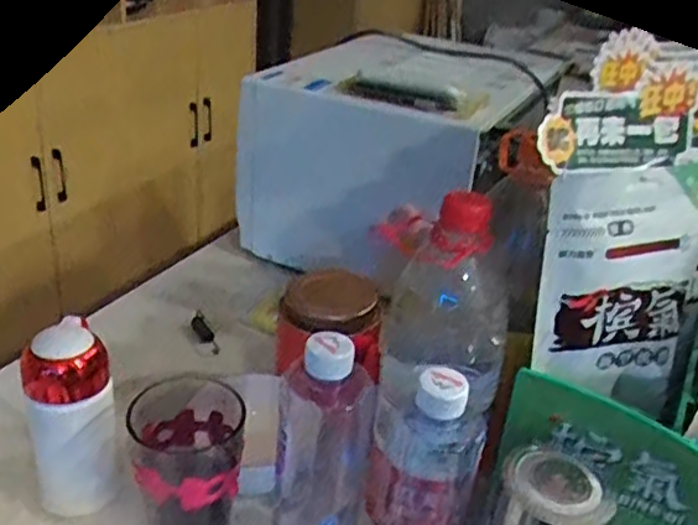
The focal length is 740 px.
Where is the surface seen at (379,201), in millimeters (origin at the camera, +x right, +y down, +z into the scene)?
(37, -75, 908)

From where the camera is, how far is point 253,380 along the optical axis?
0.717m

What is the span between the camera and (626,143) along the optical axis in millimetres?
468

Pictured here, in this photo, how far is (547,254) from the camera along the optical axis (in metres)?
0.459

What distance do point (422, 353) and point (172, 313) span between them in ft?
1.486

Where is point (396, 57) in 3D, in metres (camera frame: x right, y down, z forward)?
(0.068, -0.293, 1.054)

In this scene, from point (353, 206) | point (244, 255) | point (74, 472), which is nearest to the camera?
point (74, 472)

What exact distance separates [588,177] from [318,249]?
1.915ft

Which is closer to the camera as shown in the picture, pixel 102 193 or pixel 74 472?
pixel 74 472

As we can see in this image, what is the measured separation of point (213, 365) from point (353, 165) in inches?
11.32

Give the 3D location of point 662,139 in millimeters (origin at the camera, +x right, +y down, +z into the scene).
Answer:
(209, -82, 492)

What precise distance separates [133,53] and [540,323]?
72.13 inches

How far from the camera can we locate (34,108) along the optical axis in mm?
1771

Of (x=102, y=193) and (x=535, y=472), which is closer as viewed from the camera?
(x=535, y=472)

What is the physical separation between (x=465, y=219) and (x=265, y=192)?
1.797ft

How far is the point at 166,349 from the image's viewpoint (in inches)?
34.02

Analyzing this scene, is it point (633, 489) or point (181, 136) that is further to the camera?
point (181, 136)

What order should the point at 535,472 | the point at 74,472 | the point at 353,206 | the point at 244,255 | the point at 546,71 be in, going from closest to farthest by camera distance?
the point at 535,472, the point at 74,472, the point at 353,206, the point at 244,255, the point at 546,71

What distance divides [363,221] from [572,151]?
50.8cm

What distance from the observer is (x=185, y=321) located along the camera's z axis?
34.92 inches

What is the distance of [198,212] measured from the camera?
89.55 inches

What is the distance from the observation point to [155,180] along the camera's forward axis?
2193 millimetres

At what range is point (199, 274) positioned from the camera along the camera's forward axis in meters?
0.989
